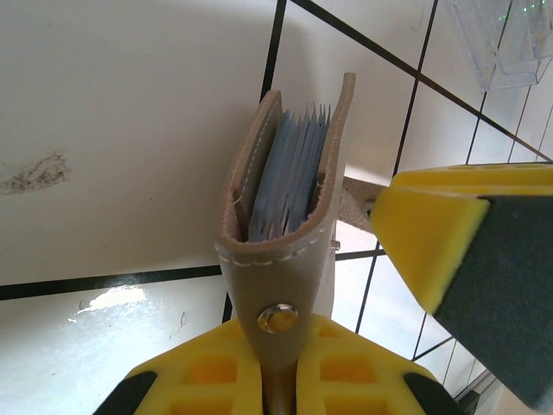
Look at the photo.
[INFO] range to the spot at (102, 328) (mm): 103
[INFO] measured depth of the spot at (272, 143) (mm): 104
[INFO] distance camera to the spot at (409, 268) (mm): 98
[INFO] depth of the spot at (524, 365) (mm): 80
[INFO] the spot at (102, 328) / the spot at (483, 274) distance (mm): 105
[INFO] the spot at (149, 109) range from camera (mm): 96
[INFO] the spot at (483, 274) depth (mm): 78
